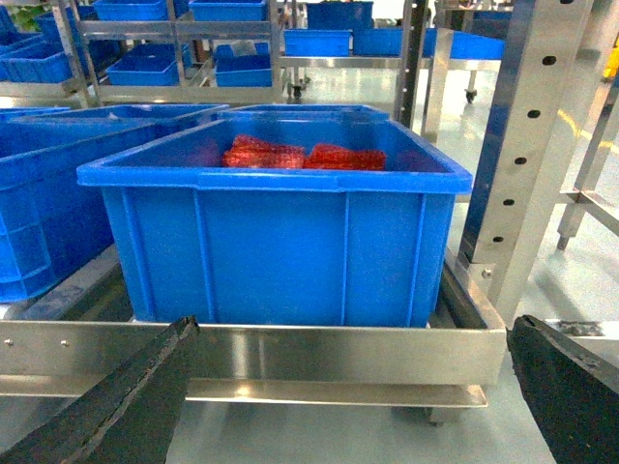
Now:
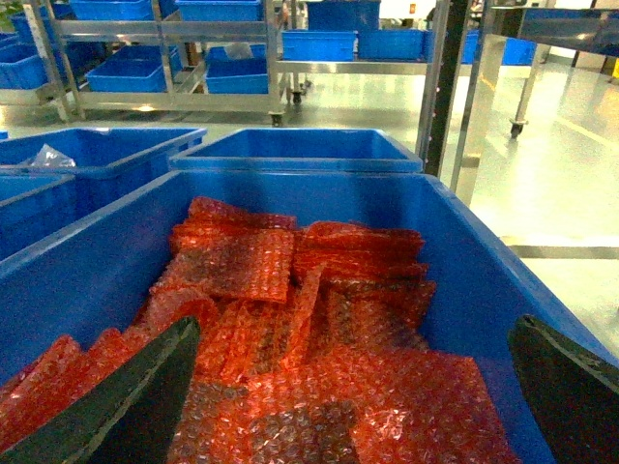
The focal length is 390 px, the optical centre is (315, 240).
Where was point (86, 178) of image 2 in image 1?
[161, 125]
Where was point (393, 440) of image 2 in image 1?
hidden
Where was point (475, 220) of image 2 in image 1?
[410, 131]
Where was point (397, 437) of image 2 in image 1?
hidden
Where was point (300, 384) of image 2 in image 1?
hidden
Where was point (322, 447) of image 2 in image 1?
hidden
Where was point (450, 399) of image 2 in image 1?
hidden
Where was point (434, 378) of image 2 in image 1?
hidden
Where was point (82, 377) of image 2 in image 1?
hidden
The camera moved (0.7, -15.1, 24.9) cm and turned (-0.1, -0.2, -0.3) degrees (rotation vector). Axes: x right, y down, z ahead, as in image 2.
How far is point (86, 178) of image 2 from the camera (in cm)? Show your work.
Same point in image 1: (161, 125)
Lens distortion: small
Without the rotation = (161, 125) rotated by (0.1, 0.2, 0.3) degrees = (163, 124)
Parallax in x = 163 - 86 = 77 px
Pixels from centre = 163 - 315 = -152 px
Depth = (focal length * move right - pixels from centre * move ahead) / parallax = (390 * 0.7 - (-152) * 24.9) / 77 = (273 - (-3784.8)) / 77 = 4057.8 / 77 = 52.7 cm
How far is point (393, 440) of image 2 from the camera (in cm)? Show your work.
Same point in image 1: hidden, so can't triangulate
Depth: about 21.3 cm
